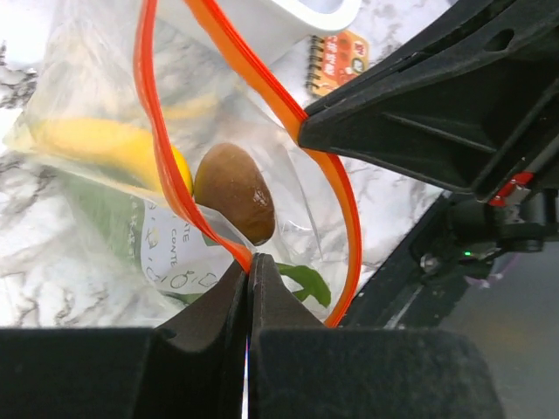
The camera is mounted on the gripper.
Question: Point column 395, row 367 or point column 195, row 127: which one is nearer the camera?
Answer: point column 395, row 367

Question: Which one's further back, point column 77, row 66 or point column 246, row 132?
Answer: point column 246, row 132

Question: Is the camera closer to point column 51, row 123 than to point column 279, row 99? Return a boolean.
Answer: false

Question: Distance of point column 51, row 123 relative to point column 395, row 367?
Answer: about 0.380 meters

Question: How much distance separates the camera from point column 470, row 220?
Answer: about 0.507 meters

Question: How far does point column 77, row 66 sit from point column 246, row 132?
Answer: about 0.176 meters

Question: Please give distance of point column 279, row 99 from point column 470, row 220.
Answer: about 0.436 meters

